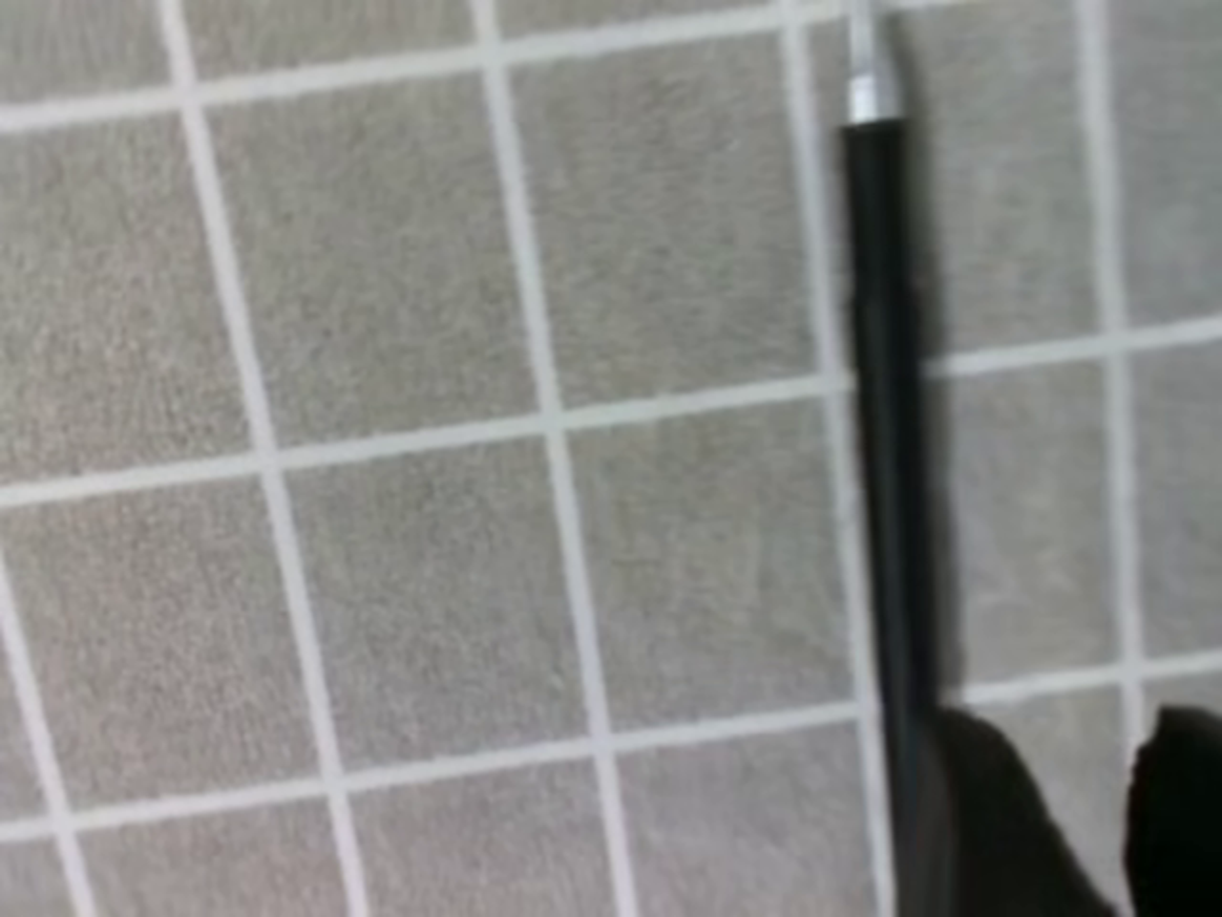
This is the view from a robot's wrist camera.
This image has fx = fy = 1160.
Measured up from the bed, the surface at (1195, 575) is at 0.000 m.
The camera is 0.158 m above the bed.
